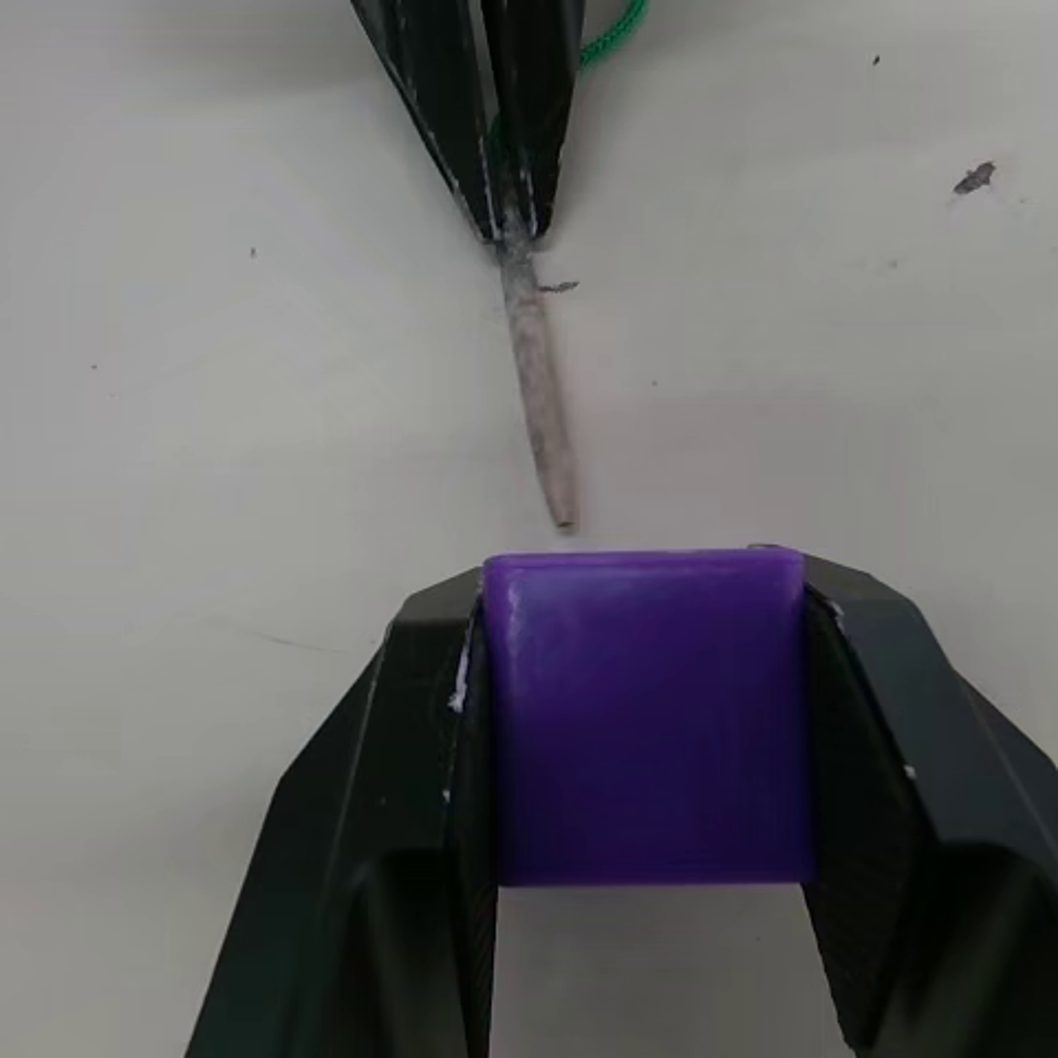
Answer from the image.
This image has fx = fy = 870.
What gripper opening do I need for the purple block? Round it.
About 3cm
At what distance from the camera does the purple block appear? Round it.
About 8cm
